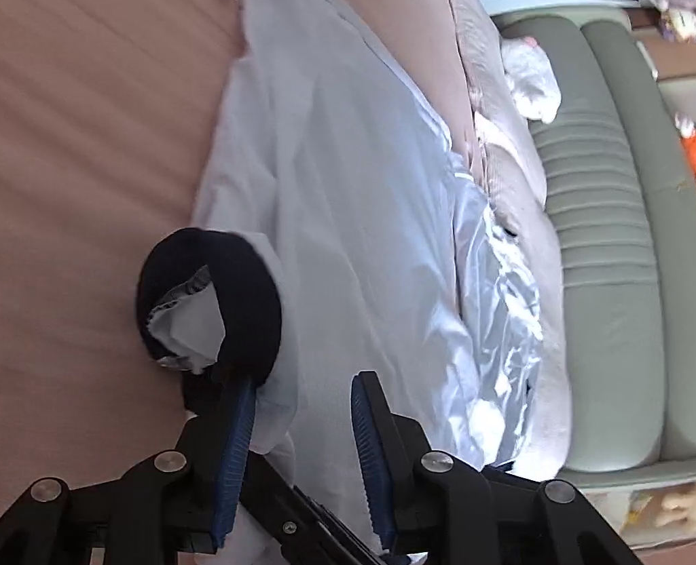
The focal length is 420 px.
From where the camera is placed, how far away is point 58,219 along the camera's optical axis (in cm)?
11.6

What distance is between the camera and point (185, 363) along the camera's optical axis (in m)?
0.140

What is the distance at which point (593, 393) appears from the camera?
861 mm

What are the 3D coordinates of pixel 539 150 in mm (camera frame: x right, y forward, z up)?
(553, 1064, 367)

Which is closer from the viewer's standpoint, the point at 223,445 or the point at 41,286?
the point at 223,445

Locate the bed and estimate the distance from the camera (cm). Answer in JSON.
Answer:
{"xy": [36, 81], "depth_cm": 10.7}

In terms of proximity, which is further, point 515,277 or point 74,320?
point 515,277

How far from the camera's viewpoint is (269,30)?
0.686 feet

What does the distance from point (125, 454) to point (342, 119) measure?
0.799 feet

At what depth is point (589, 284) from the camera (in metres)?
0.935

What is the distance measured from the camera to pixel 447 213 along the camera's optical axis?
451 millimetres

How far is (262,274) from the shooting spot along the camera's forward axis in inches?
4.29

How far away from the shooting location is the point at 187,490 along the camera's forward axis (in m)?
0.069

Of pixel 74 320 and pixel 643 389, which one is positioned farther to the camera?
pixel 643 389

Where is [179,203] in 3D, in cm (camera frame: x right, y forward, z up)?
(-7.0, 16.4, 3.3)

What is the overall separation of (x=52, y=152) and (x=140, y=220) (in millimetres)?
45

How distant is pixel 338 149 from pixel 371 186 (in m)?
0.047

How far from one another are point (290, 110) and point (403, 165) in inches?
6.64

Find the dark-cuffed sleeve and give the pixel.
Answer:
(212,308)
